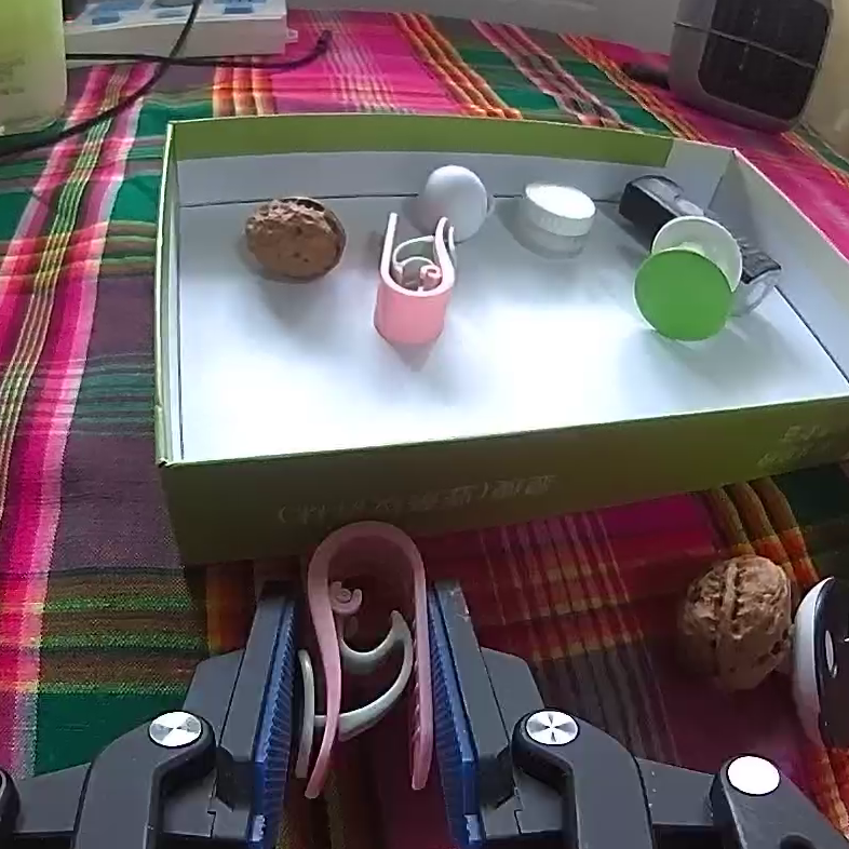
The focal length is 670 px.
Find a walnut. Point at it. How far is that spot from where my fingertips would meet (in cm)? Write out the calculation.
Where the fingertips would meet: pixel (357, 605), depth ≈ 13.1 cm
Walnut: pixel (294, 238), depth ≈ 18.6 cm
Forward = object depth − fingertip depth = 18.6 − 13.1 = 5.5 cm
Right of the fingertips ≈ -1.8 cm
Down from the fingertips ≈ -9.0 cm
Straight-line distance = √(forward² + right² + down²) = √(5.5² + (-1.8)² + (-9.0)²) = 10.7 cm
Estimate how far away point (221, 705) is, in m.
0.085
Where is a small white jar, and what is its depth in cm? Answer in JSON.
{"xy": [558, 216], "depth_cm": 21.2}
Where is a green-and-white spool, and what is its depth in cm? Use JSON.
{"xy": [689, 280], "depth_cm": 18.8}
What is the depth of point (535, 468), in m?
0.134
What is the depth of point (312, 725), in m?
0.104
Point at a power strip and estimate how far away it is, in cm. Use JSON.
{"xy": [143, 31], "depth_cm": 32.6}
